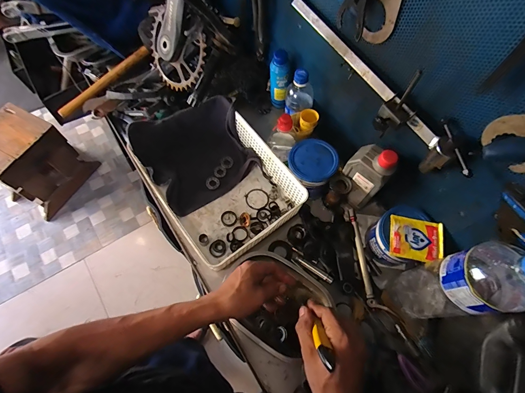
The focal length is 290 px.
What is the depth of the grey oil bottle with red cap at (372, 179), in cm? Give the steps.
Edge pixels: (395, 151), (348, 203)
Physical size ≈ 14.0 cm
Size in the image = √((395 − 348)² + (203 − 151)²) = 70 px
Distance from the camera = focal length × physical size ÷ size in the image = 290 × 14.0 ÷ 70 = 58.0 cm
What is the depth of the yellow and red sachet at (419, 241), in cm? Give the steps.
Edge pixels: (389, 238), (443, 238)
Physical size ≈ 10.2 cm
Size in the image = 443 − 389 = 54 px
Distance from the camera = focal length × physical size ÷ size in the image = 290 × 10.2 ÷ 54 = 54.8 cm
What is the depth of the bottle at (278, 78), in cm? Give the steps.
Edge pixels: (280, 49), (279, 108)
Physical size ≈ 14.5 cm
Size in the image = √((280 − 279)² + (108 − 49)²) = 59 px
Distance from the camera = focal length × physical size ÷ size in the image = 290 × 14.5 ÷ 59 = 71.3 cm
